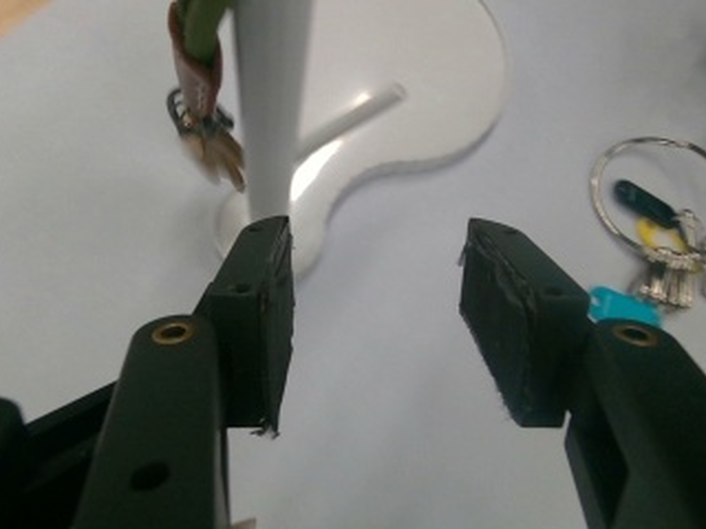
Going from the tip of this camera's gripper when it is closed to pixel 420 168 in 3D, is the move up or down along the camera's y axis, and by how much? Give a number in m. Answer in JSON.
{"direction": "up", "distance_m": 0.054}

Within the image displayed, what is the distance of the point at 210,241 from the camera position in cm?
25.9

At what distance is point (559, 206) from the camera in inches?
12.01

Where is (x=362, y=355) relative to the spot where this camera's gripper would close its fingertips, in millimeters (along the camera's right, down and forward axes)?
(1, 53, 148)

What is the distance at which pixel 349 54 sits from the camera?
29.8 cm

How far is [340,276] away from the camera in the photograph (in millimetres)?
266

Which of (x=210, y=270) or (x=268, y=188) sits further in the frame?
(x=210, y=270)

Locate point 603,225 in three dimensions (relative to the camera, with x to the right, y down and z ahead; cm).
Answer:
(16.0, -2.5, 30.7)

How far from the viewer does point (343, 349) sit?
25.5 cm

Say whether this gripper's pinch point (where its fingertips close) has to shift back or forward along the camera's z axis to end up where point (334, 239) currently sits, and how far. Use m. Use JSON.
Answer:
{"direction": "forward", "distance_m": 0.164}

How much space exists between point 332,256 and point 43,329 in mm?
149

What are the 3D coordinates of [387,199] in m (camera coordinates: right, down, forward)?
(0.020, -0.039, 0.284)

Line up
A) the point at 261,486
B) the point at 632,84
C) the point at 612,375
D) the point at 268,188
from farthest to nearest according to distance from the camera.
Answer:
the point at 632,84 → the point at 261,486 → the point at 268,188 → the point at 612,375

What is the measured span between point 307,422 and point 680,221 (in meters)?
0.269

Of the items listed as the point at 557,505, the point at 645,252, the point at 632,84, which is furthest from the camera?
the point at 632,84

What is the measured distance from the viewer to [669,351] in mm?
71

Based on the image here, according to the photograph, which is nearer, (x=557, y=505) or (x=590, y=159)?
(x=557, y=505)

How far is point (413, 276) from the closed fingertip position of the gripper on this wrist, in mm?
169

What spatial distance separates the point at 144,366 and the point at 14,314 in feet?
0.705

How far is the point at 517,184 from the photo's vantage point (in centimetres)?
30.4

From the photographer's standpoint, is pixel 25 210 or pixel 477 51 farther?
pixel 477 51

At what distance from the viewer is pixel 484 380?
0.264 m

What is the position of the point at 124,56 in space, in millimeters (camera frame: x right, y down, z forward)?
(-136, -124, 281)

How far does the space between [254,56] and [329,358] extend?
0.166 metres

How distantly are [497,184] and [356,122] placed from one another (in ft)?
0.317

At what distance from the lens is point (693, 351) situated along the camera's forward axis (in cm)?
29.2

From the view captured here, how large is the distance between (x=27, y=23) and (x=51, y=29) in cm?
1.4
